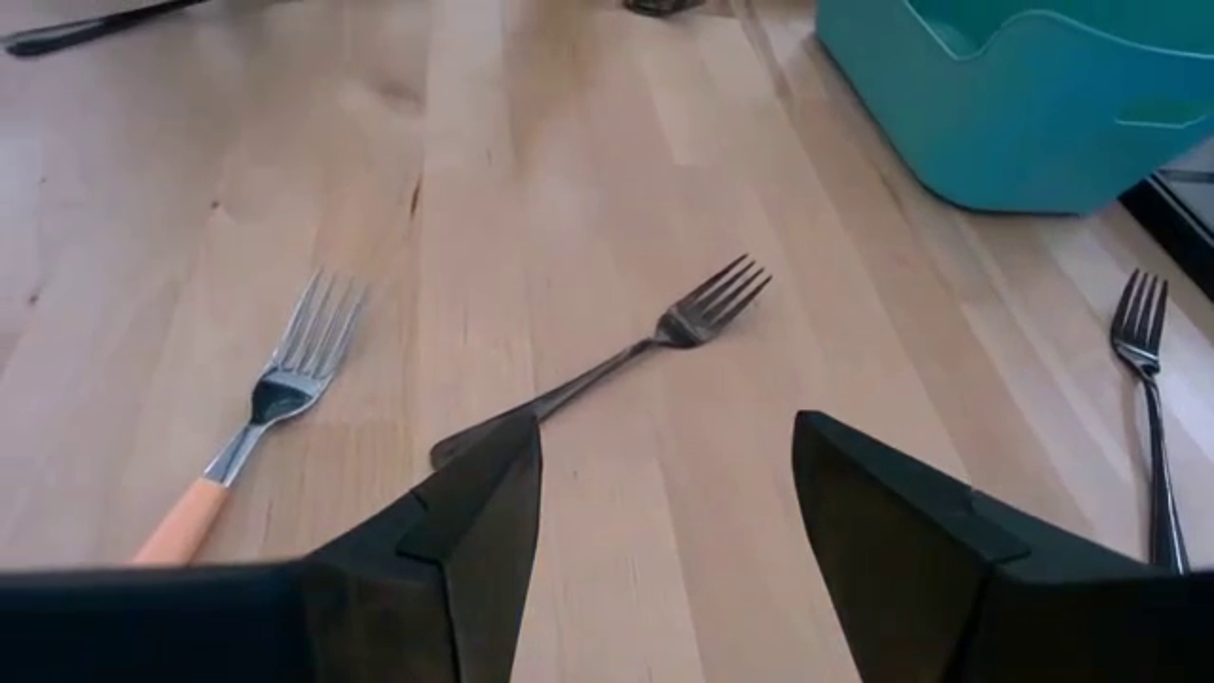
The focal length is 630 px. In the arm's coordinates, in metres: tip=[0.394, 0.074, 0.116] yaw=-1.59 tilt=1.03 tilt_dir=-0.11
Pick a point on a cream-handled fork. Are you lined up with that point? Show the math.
Cream-handled fork: pixel (310, 353)
Where the gripper would land if lowered vertically: (577, 626)
Error right in the picture ~ -0.111 m
Error up in the picture ~ 0.095 m
Picture right, in the arm's axes = (cos(yaw), sin(yaw)) = (cos(-1.59), sin(-1.59)) = (-0.019, -1.000)
Picture up, in the arm's axes = (-sin(yaw), cos(yaw)) = (1.000, -0.019)
Move = error right * picture right + error up * picture up = -0.111 * (-0.019, -1.000) + 0.095 * (1.000, -0.019) = (0.097, 0.109) m
New position = tip + move = (0.394, 0.074) + (0.097, 0.109) = (0.491, 0.183) m
Distance to move = sqrt(0.097**2 + 0.109**2) = 0.146 m
Lined up (within 0.02 m)? 0.146 >= 0.02, so no
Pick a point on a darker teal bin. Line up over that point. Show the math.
Darker teal bin: pixel (1038, 101)
Where the gripper would land if lowered vertically: (577, 626)
Error right in the picture ~ 0.222 m
Error up in the picture ~ 0.244 m
Picture right, in the arm's axes = (cos(yaw), sin(yaw)) = (cos(-1.59), sin(-1.59)) = (-0.019, -1.000)
Picture up, in the arm's axes = (-sin(yaw), cos(yaw)) = (1.000, -0.019)
Move = error right * picture right + error up * picture up = 0.222 * (-0.019, -1.000) + 0.244 * (1.000, -0.019) = (0.240, -0.227) m
New position = tip + move = (0.394, 0.074) + (0.240, -0.227) = (0.634, -0.153) m
Distance to move = sqrt(0.240**2 + (-0.227)**2) = 0.330 m
Lined up to begin with (within 0.02 m)? 0.330 >= 0.02, so no
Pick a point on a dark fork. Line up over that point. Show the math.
Dark fork: pixel (693, 321)
Where the gripper would land if lowered vertically: (577, 626)
Error right in the picture ~ 0.049 m
Error up in the picture ~ 0.135 m
Picture right, in the arm's axes = (cos(yaw), sin(yaw)) = (cos(-1.59), sin(-1.59)) = (-0.019, -1.000)
Picture up, in the arm's axes = (-sin(yaw), cos(yaw)) = (1.000, -0.019)
Move = error right * picture right + error up * picture up = 0.049 * (-0.019, -1.000) + 0.135 * (1.000, -0.019) = (0.134, -0.052) m
New position = tip + move = (0.394, 0.074) + (0.134, -0.052) = (0.528, 0.022) m
Distance to move = sqrt(0.134**2 + (-0.052)**2) = 0.144 m
Lined up to begin with (within 0.02 m)? 0.144 >= 0.02, so no
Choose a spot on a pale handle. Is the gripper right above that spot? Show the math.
Pale handle: pixel (175, 541)
Where the gripper would land if lowered vertically: (577, 626)
Error right in the picture ~ -0.129 m
Error up in the picture ~ 0.017 m
Picture right, in the arm's axes = (cos(yaw), sin(yaw)) = (cos(-1.59), sin(-1.59)) = (-0.019, -1.000)
Picture up, in the arm's axes = (-sin(yaw), cos(yaw)) = (1.000, -0.019)
Move = error right * picture right + error up * picture up = -0.129 * (-0.019, -1.000) + 0.017 * (1.000, -0.019) = (0.019, 0.129) m
New position = tip + move = (0.394, 0.074) + (0.019, 0.129) = (0.413, 0.203) m
Distance to move = sqrt(0.019**2 + 0.129**2) = 0.130 m
Lined up (within 0.02 m)? 0.130 >= 0.02, so no
